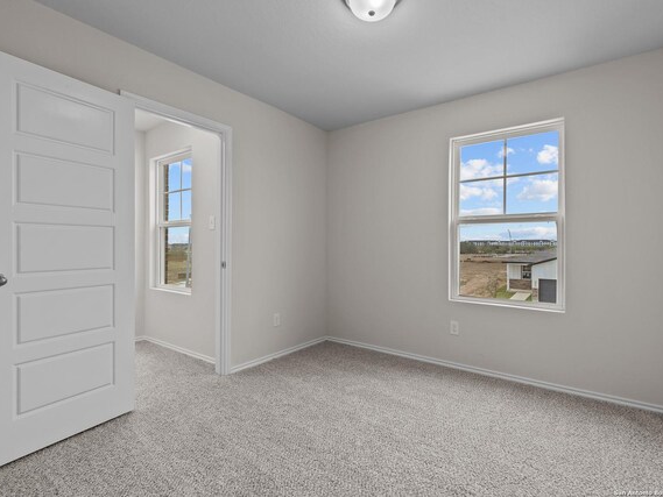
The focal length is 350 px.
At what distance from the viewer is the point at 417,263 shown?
3.45 m

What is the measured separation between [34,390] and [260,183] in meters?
2.20

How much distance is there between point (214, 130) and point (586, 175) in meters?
2.93

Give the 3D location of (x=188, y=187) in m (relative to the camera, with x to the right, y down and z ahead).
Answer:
(-1.55, -0.66, 3.88)

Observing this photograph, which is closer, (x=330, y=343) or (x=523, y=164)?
(x=523, y=164)

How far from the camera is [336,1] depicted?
6.42 feet

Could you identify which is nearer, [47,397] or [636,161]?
[47,397]

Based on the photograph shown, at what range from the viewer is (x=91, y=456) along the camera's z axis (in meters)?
1.92

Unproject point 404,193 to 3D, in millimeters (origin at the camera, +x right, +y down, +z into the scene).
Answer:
(740, -549, 3527)

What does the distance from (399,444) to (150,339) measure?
3.26 m

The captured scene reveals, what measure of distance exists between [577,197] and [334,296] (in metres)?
2.56

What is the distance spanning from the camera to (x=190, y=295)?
12.2 ft

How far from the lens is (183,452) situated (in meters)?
1.95

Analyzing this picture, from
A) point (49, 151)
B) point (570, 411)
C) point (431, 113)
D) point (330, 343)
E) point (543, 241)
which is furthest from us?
point (330, 343)

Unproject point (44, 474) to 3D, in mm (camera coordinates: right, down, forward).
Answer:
(-1403, 1108, 1781)

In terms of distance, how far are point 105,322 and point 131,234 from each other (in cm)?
58

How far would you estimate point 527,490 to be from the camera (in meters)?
1.61

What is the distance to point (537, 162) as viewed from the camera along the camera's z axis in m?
2.85

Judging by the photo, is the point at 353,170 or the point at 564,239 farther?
the point at 353,170

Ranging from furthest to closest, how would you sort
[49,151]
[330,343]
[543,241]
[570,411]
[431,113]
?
[330,343], [431,113], [543,241], [570,411], [49,151]

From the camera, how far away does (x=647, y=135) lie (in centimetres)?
234

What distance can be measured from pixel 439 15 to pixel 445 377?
266cm

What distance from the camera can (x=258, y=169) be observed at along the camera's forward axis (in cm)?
338
